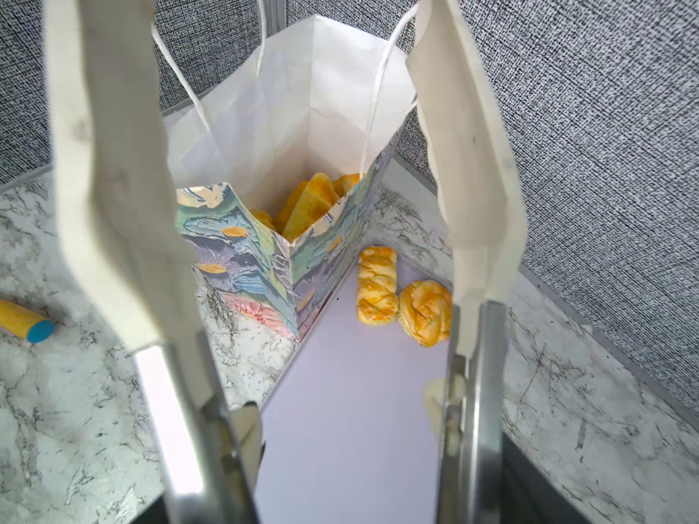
I need the distance between the fingertips and the braided stick at (376,286). Report lengths in inches.
12.3
The round roll at (424,310) within 30in of the fingers' ends?
yes
